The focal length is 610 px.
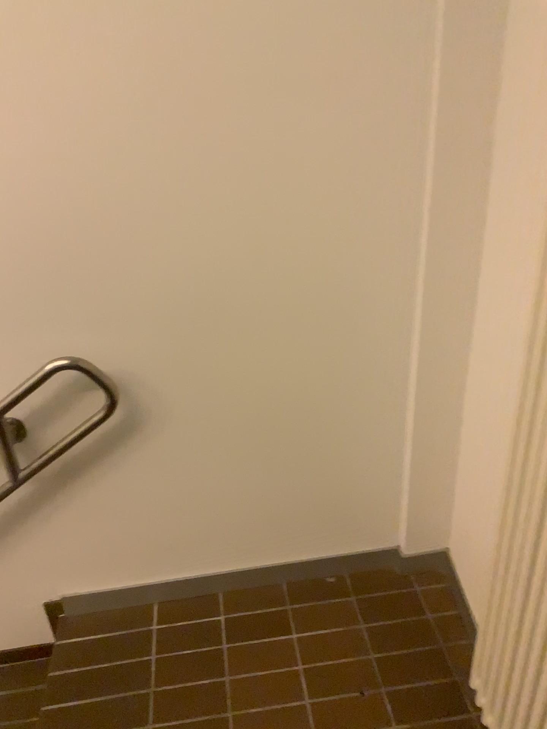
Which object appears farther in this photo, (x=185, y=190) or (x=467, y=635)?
(x=467, y=635)

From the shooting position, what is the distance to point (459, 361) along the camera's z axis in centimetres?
165

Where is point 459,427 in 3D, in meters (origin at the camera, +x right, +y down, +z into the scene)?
(0.53, 0.20, 1.74)

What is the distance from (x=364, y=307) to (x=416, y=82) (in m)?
0.54

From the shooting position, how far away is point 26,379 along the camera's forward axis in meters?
1.55

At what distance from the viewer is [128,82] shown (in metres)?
1.27

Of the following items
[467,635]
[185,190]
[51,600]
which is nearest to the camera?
[185,190]

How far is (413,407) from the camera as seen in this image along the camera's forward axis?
172 cm

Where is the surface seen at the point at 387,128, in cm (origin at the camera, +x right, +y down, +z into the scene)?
(26, -52, 138)

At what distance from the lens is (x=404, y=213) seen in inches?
58.2

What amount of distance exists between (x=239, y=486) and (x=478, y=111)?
1.17 m

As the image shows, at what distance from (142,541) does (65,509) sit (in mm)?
249

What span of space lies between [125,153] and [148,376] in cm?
56

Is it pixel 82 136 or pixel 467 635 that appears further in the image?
pixel 467 635

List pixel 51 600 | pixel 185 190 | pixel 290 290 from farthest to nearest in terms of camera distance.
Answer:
pixel 51 600 > pixel 290 290 > pixel 185 190

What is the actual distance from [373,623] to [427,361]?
2.63ft

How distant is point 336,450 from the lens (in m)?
1.77

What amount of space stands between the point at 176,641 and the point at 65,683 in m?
0.33

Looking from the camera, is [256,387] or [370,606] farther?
[370,606]

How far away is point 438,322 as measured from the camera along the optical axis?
160 centimetres

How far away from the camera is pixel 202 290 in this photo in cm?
150

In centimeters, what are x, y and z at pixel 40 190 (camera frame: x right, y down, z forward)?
(-52, -37, 135)

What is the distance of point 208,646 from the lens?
1.75m
